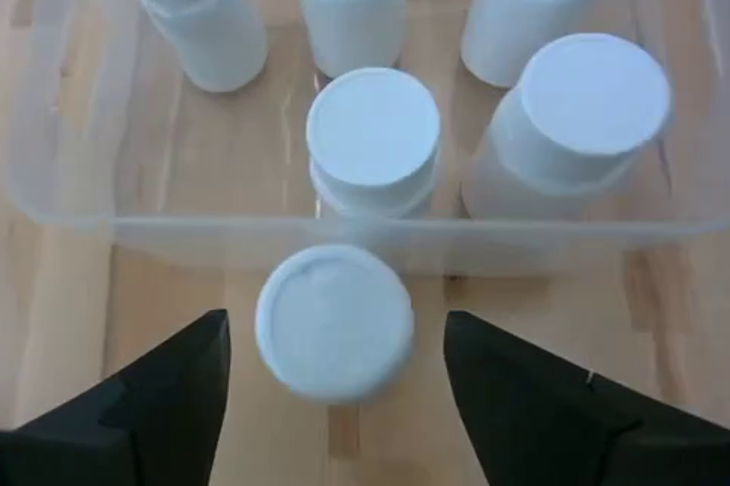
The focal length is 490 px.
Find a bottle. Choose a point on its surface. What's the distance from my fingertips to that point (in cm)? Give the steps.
Where the fingertips would meet: at (339, 331), depth ≈ 11.0 cm
Bottle: at (197, 6), depth ≈ 17.6 cm
Forward = object depth - fingertip depth = 17.6 - 11.0 = 6.6 cm
Right of the fingertips ≈ -4.5 cm
Down from the fingertips ≈ -10.6 cm
Total distance = √(forward² + right² + down²) = √(6.6² + (-4.5)² + (-10.6)²) = 13.3 cm
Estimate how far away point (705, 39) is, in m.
0.202
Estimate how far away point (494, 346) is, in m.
0.085
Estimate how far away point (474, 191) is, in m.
0.177
